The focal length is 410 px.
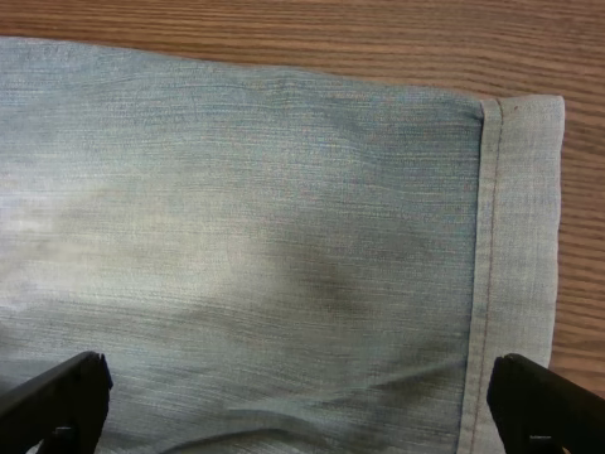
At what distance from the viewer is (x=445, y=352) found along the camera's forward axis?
0.20m

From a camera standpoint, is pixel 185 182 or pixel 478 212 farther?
pixel 185 182

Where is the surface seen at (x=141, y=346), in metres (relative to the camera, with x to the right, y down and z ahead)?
(-0.089, 0.066, 0.226)

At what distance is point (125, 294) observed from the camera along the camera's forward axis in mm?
227

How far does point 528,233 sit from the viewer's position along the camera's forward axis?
19.3 cm

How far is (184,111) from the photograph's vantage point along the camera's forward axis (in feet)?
0.72

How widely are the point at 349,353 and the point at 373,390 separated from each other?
22 mm

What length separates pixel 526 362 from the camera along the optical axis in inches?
3.32

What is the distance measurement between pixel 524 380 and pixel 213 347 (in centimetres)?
16.9

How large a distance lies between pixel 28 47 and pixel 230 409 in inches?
9.29

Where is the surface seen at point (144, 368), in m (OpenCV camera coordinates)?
(-0.088, 0.079, 0.226)

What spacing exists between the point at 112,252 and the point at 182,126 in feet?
0.26

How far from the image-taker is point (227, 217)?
0.711 ft

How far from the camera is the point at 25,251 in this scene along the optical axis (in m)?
0.24

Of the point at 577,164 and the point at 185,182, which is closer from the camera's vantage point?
the point at 577,164

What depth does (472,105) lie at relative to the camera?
0.20m

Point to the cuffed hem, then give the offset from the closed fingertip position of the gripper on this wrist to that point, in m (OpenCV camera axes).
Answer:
(523, 254), offset (0.106, -0.022, 0.099)

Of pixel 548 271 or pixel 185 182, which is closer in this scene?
pixel 548 271
